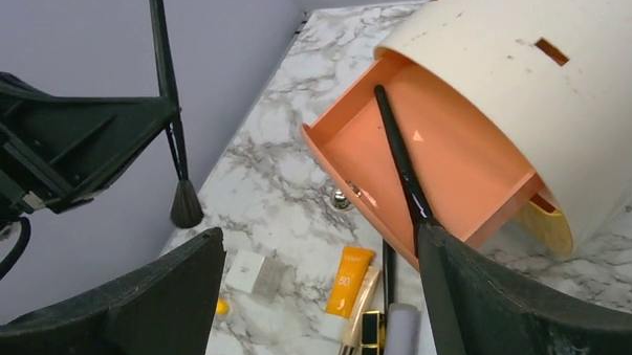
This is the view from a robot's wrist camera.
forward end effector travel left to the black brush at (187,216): 0.079 meters
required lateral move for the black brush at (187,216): Left
